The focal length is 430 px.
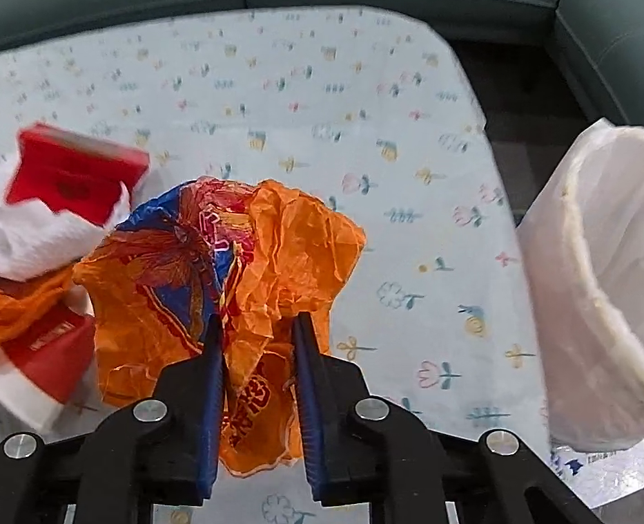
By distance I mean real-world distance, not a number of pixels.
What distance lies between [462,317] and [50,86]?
0.45m

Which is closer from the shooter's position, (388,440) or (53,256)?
(388,440)

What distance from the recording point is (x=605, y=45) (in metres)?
0.57

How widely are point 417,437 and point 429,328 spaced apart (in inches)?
6.74

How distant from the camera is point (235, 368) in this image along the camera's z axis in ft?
0.34

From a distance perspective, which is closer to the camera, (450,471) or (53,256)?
(450,471)

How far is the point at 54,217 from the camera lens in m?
0.20

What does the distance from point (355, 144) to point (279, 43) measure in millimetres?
160

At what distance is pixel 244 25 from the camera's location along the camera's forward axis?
0.40 meters

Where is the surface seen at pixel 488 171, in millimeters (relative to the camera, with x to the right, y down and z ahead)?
(124, -63, 294)

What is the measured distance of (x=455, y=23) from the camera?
2.587 feet

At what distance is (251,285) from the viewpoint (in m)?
0.11

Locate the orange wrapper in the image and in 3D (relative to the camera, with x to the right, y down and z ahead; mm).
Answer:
(217, 285), at (-27, 6, 108)

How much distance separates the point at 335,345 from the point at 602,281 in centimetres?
36.2

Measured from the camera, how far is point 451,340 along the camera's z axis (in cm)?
23.3

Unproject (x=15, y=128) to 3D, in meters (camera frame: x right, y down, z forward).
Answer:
(-0.302, -0.129, 0.331)

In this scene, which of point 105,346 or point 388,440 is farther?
point 105,346

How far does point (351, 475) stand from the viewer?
68 millimetres
